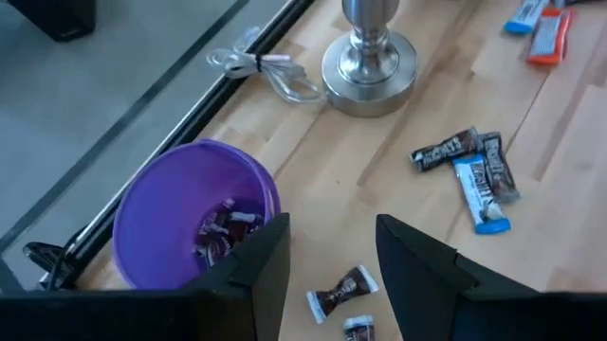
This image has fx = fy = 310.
Query: Where does the dark brown candy at 340,291 lie vertically with respect to the gripper's line of approach, according to the wrist camera? A rough figure will do.
Result: Down: 0.17 m
Query: Estimate how much forward motion is left before the fingertips draw level with the purple basket at 156,223. A rough figure will do.
Result: Approximately 0.19 m
Query: how far ahead along the gripper direction is the dark brown candy at 340,291
A rough figure will do.
Result: Approximately 0.16 m
